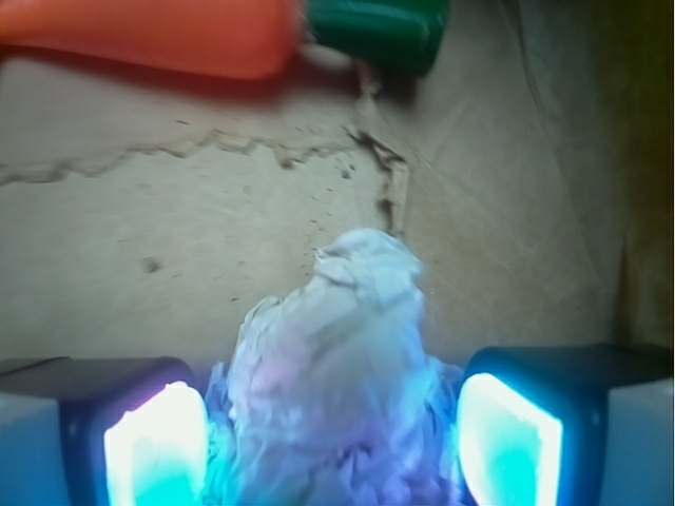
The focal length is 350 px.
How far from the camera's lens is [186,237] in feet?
0.314

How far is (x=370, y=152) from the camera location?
0.350 ft

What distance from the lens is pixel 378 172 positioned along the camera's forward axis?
106 millimetres

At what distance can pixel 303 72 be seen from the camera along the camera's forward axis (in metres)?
0.111

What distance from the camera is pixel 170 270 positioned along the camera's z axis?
0.093m

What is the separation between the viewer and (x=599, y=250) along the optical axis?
107mm

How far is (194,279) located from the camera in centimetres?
9.3

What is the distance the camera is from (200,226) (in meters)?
0.097

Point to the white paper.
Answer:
[343, 359]
